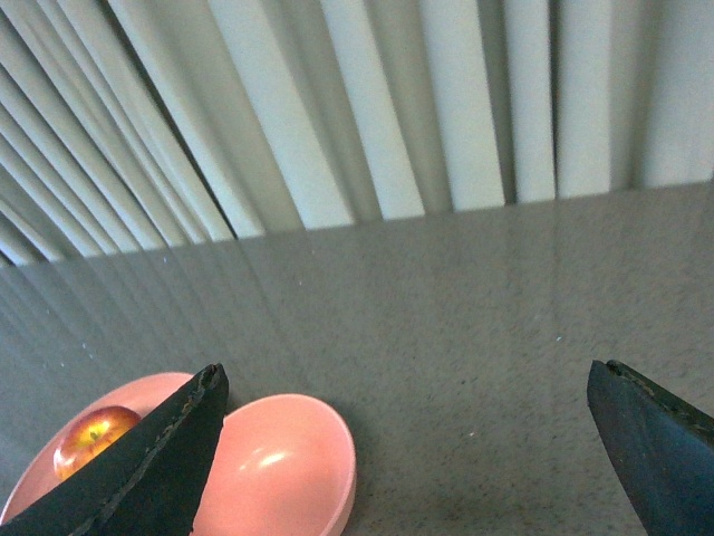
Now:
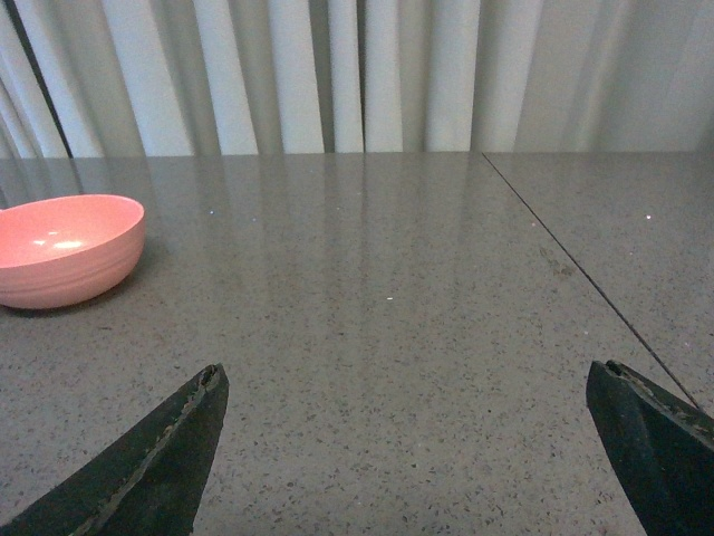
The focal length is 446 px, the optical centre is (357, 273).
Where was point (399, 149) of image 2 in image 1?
[606, 189]
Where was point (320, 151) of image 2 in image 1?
[499, 203]
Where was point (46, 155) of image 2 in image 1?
[214, 238]
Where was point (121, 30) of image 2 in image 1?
[267, 113]
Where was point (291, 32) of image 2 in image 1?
[460, 78]
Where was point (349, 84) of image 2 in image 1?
[537, 124]
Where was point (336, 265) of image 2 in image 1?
[585, 486]
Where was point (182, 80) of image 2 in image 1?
[334, 147]
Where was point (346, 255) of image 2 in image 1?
[593, 460]
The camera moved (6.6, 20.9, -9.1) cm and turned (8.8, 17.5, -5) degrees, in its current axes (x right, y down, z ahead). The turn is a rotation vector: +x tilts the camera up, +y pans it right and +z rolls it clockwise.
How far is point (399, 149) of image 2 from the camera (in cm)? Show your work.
In image 1: (606, 189)
Lens distortion: small
Corrected for the turn = (606, 189) rotated by (-8.8, -17.5, 5) degrees = (450, 278)
Shift in y = 278 − 149 = 129 px
Pixels from centre = 278 − 273 = 5 px
Depth = (focal length × move down − pixels from centre × move ahead) / shift = (446 × 20.9 − 5 × (-9.1)) / 129 = (9321.4 − (-45.5)) / 129 = 9366.9 / 129 = 72.6 cm
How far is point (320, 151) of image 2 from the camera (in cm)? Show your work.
In image 1: (499, 203)
Lens distortion: small
Corrected for the turn = (499, 203) rotated by (-8.8, -17.5, 5) degrees = (360, 280)
Shift in y = 280 − 151 = 129 px
Pixels from centre = 280 − 273 = 7 px
Depth = (focal length × move down − pixels from centre × move ahead) / shift = (446 × 20.9 − 7 × (-9.1)) / 129 = (9321.4 − (-63.7)) / 129 = 9385.1 / 129 = 72.8 cm
